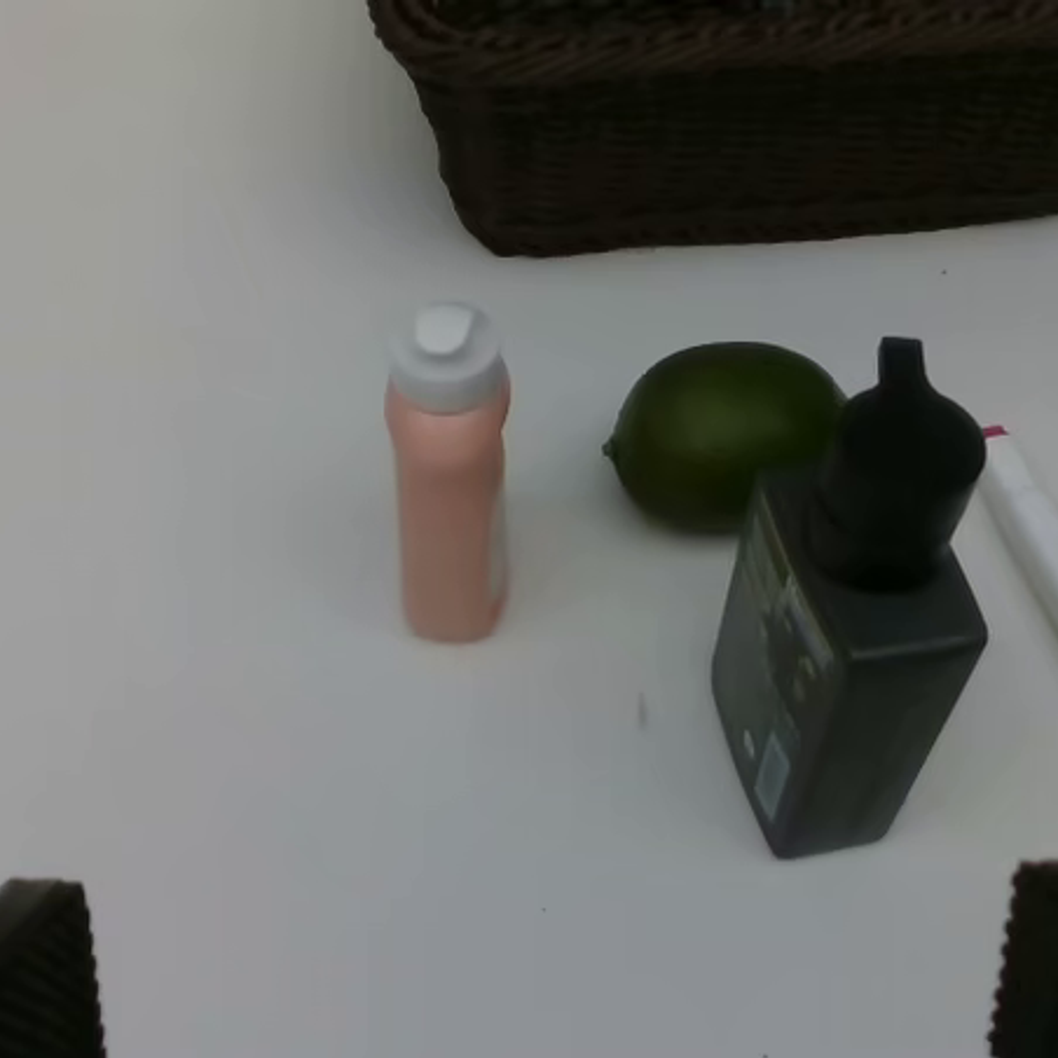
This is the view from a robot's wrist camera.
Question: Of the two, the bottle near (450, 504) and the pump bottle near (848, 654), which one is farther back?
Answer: I'd go with the bottle.

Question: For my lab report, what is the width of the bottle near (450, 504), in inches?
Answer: The bottle near (450, 504): about 1.2in.

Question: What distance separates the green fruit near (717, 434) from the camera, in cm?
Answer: Its depth is about 43.1cm.

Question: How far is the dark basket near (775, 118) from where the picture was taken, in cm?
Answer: About 48.8cm.

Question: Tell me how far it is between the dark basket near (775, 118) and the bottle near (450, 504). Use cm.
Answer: approx 20.3cm

